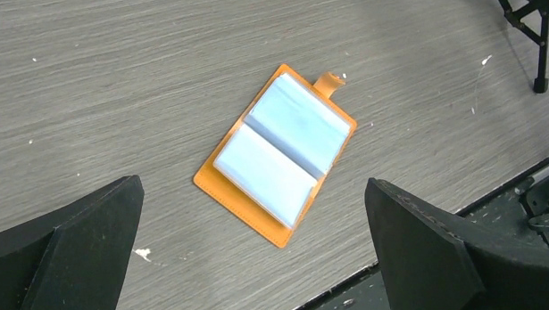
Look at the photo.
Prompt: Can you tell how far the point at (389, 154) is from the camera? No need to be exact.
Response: 43 centimeters.

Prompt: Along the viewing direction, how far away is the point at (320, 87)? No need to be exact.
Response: 41 centimeters.

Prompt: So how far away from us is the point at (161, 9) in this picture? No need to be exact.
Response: 37 centimeters.

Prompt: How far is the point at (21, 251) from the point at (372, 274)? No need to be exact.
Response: 36 centimeters.

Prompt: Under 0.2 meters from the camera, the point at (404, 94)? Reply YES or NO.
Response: NO.

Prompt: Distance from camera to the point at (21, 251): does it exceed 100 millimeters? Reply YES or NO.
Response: NO.

